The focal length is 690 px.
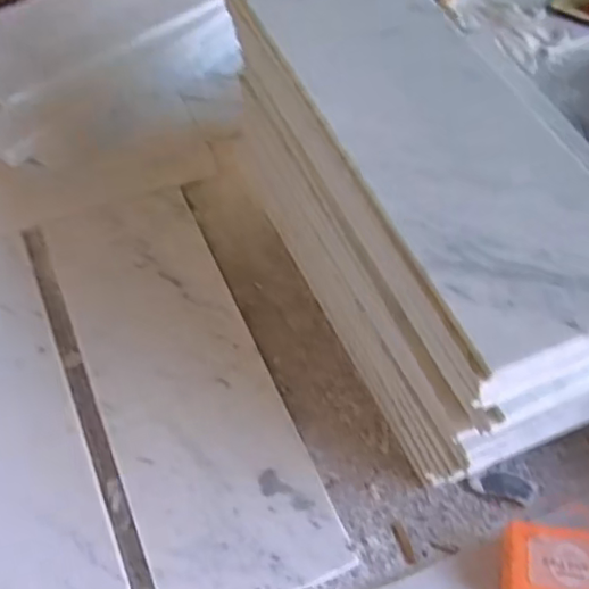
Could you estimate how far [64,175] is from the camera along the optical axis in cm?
79.3

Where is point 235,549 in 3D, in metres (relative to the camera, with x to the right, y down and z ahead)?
(-0.046, 0.204, 0.554)

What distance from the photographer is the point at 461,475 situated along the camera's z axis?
526mm

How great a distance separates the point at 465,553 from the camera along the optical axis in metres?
0.553

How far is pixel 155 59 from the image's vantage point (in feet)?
2.863

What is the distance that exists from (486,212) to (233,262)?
35.3 centimetres

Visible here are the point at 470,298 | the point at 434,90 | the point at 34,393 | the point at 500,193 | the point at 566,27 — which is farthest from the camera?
the point at 566,27

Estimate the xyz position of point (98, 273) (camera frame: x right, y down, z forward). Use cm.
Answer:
(-19.4, -2.1, 71.0)

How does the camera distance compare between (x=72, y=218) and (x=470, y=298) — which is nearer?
(x=470, y=298)

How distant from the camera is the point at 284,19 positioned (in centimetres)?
58.3

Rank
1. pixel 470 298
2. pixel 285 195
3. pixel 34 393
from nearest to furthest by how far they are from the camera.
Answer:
pixel 470 298
pixel 34 393
pixel 285 195

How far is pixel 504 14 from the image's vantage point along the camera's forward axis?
99.6cm

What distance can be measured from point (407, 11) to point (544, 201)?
22.3 cm

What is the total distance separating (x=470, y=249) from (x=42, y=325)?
0.445 metres

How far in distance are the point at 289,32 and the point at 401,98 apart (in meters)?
0.121

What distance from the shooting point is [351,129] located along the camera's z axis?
508 millimetres

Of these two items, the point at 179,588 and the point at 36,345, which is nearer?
the point at 179,588

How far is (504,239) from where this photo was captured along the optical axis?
44.1 cm

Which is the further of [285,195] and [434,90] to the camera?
[285,195]

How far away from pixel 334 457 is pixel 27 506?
0.255 meters

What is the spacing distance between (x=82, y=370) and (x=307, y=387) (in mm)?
211

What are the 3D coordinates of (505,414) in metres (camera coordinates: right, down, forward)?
(0.135, 0.077, 0.430)

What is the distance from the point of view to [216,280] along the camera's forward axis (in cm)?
71.2
